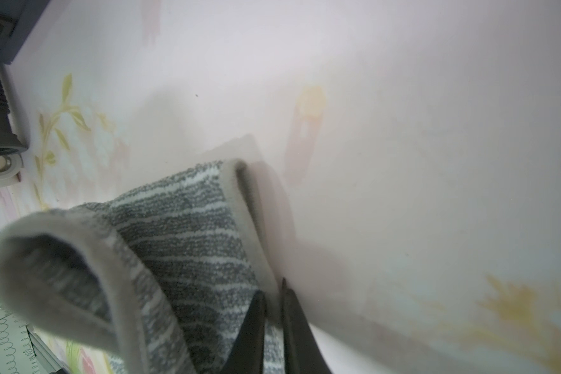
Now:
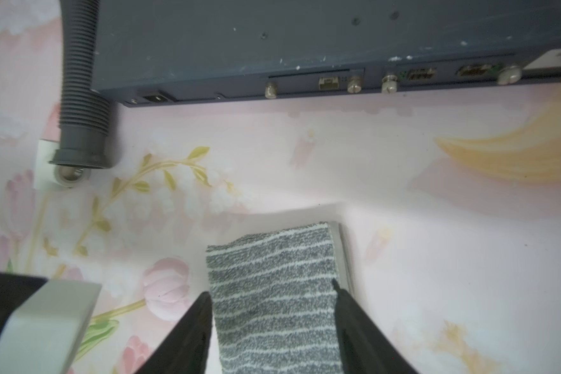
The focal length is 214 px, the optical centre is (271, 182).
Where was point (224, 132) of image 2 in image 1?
[74, 39]
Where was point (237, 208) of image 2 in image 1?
[119, 148]
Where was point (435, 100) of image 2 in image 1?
out of view
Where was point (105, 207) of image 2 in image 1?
[42, 192]
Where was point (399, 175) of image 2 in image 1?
out of view
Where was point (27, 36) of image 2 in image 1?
out of view
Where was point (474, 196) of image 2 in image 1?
out of view
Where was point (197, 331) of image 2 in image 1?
on the gripper
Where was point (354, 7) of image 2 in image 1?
out of view
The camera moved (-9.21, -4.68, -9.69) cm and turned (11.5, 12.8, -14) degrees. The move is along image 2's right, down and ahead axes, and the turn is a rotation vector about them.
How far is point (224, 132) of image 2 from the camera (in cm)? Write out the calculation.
Same point in image 1: (74, 39)
Lens distortion: small, but non-square pixels can throw off triangulation
Depth by eye ≈ 23.0 cm
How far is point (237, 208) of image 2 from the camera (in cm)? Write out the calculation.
Same point in image 1: (119, 148)
Lens distortion: small
With the camera's turn undone = (119, 148) rotated by (-11.5, -12.8, 14) degrees = (50, 140)
Disparity in x = 50 - 237 = -187 px
Pixels from centre = 50 - 271 = -221 px
Depth = (focal length * move right - pixels from centre * move ahead) / disparity = (214 * (-9.21) - (-221) * (-9.69)) / (-187) = (-1970.94 - 2141.49) / (-187) = -4112.43 / (-187) = 22.0 cm
